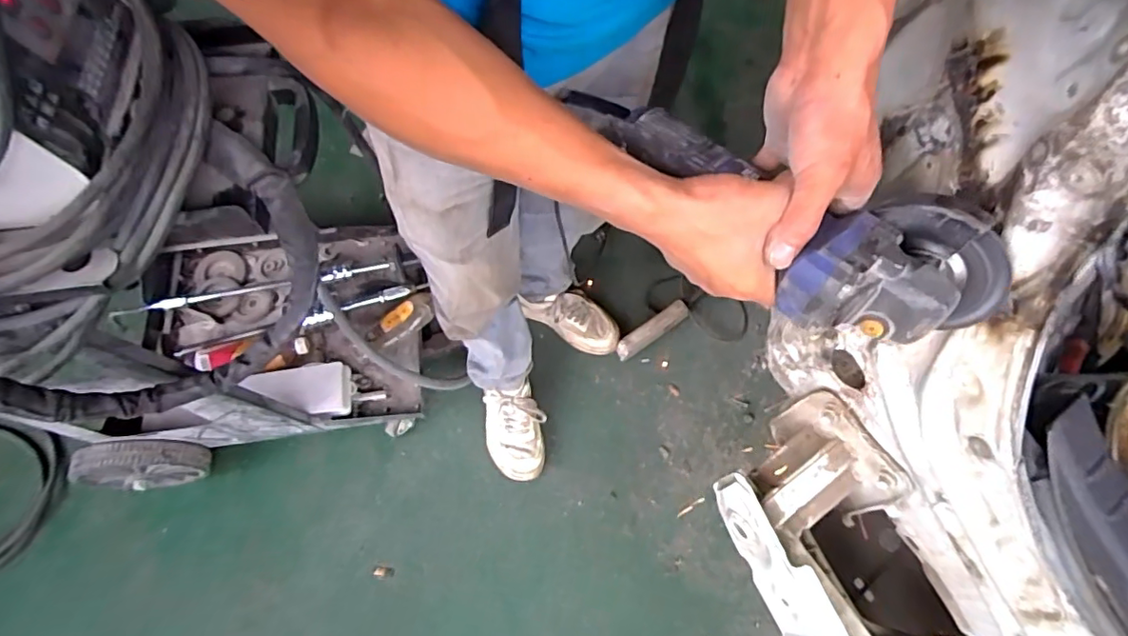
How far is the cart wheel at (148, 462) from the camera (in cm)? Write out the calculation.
Edge pixels: (68, 465), (211, 465)
Real size ≈ 25.0 cm
Apparent size = 211 − 68 = 143 px
Focal length ≈ 560 px
Depth = focal length × real size ÷ apparent size = 560 × 25.0 ÷ 143 = 97.9 cm
